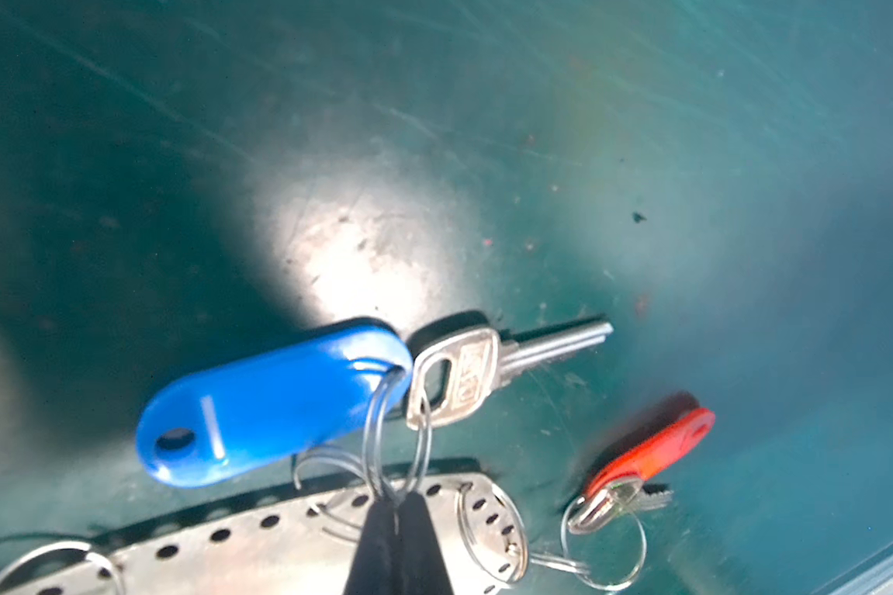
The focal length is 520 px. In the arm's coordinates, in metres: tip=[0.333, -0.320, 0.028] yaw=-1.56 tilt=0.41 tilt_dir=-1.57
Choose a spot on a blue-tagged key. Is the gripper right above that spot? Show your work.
Blue-tagged key: pixel (458, 372)
Going straight down, the gripper lands at: (359, 457)
Gap right in the image: about 0.023 m
Gap up in the image: about 0.012 m
Image right, in the arm's axes = (cos(yaw), sin(yaw)) = (cos(-1.56), sin(-1.56)) = (0.011, -1.000)
Image up, in the arm's axes = (-sin(yaw), cos(yaw)) = (1.000, 0.011)
Move = gap right * image right + gap up * image up = 0.023 * (0.011, -1.000) + 0.012 * (1.000, 0.011) = (0.012, -0.023) m
Target = tip + move = (0.333, -0.320) + (0.012, -0.023) = (0.345, -0.343) m
Length of the move = sqrt(0.012^2 + (-0.023)^2) = 0.026 m
Lined up (within 0.02 m)? 0.026 >= 0.02, so no
